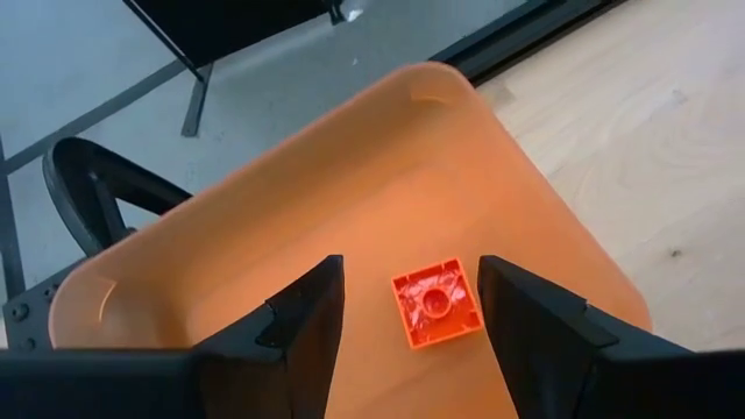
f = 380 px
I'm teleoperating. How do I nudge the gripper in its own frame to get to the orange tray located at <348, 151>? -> Left 2.3 cm / up 2.1 cm / forward 8.2 cm
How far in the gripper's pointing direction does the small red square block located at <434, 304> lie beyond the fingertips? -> 5.3 cm
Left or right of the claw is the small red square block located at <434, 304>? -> Right
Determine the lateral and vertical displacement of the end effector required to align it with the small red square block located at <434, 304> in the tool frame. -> Right 1.7 cm / down 4.4 cm
